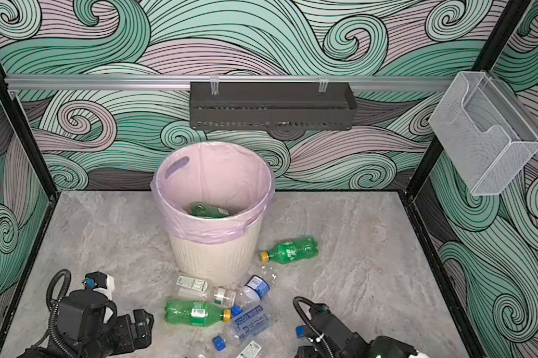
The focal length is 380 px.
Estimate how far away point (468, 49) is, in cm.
91.9
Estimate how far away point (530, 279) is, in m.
0.819
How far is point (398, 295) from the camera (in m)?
0.995
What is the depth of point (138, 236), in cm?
112.0
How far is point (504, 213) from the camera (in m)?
0.884
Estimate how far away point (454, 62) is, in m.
0.948
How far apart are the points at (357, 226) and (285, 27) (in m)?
0.598
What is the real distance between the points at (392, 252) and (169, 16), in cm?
85.8
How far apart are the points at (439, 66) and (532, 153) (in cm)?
32.6
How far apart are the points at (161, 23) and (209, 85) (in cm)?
17.7
